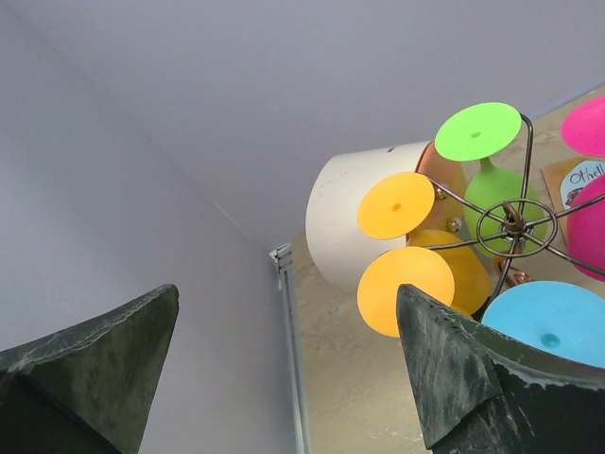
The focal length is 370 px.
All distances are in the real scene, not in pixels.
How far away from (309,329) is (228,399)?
0.220 metres

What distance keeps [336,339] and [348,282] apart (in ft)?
0.547

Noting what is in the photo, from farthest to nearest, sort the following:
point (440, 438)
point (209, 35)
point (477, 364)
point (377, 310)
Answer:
1. point (209, 35)
2. point (377, 310)
3. point (440, 438)
4. point (477, 364)

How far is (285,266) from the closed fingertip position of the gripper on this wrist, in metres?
0.746

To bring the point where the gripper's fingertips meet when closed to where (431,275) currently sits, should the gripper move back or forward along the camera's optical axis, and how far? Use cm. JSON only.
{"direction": "forward", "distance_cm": 12.7}

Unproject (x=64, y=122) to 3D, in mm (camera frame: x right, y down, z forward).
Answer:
(-344, -153, 515)

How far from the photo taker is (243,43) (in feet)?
1.961

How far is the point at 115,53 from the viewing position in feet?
1.901

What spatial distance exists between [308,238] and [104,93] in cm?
43.0

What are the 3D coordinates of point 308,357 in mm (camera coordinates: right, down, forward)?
(3, 239, 692)

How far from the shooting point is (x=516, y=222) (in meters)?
0.279

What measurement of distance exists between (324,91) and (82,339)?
652mm

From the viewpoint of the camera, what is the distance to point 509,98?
2.369 ft

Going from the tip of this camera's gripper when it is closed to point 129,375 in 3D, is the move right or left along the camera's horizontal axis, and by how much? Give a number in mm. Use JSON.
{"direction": "left", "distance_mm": 43}

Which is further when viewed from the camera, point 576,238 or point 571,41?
point 571,41

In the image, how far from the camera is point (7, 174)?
1.326ft

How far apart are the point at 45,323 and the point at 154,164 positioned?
36.5 cm

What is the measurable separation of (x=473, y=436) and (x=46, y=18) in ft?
2.345

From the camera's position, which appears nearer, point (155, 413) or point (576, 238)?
point (576, 238)

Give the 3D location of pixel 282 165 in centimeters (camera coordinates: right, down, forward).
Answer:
(-5.2, -13.3, 76.7)

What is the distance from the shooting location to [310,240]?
55.6 centimetres

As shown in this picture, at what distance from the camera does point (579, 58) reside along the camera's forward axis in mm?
683

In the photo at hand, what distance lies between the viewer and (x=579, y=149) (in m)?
0.276

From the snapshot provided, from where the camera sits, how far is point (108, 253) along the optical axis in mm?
482

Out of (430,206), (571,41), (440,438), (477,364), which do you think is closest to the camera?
(477,364)

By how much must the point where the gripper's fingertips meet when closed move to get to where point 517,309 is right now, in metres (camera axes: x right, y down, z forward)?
(0.142, 0.026, 0.084)
